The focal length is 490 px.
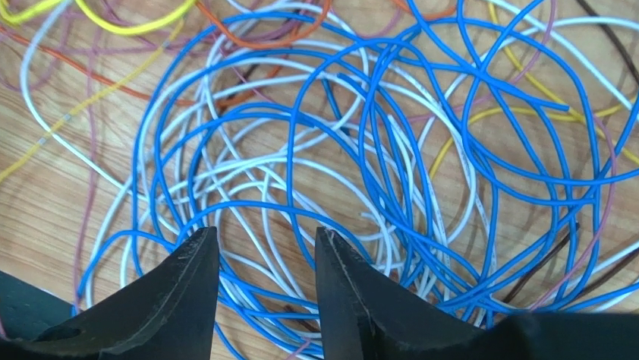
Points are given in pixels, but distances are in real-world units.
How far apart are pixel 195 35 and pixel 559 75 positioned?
13.8cm

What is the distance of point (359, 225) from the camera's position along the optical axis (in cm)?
19.2

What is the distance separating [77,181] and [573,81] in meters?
0.197

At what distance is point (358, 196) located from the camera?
191 mm

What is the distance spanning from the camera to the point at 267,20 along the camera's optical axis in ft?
0.620

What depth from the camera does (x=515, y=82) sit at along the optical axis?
18.9 cm

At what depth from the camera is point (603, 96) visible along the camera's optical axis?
0.625 feet

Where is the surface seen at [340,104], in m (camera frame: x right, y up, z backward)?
(0.007, 0.029, -0.190)

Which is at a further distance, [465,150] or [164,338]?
[465,150]

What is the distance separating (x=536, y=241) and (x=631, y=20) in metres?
0.087

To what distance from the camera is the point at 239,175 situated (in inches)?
7.53

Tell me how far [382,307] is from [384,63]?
0.361 ft

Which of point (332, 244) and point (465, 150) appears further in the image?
point (465, 150)

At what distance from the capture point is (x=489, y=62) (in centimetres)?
17.5

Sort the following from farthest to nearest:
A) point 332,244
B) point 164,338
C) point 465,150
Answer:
point 465,150 > point 332,244 > point 164,338

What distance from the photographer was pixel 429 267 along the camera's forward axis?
181mm

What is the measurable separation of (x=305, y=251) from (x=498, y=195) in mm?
73

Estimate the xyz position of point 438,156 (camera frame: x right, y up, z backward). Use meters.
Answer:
(0.044, 0.009, -0.189)

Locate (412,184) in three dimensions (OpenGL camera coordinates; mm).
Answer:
(34, -2, -186)

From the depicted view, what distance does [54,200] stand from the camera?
0.642ft

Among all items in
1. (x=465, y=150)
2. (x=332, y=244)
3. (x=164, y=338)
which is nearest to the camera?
(x=164, y=338)

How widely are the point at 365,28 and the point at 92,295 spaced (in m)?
0.155

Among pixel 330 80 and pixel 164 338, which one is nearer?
pixel 164 338
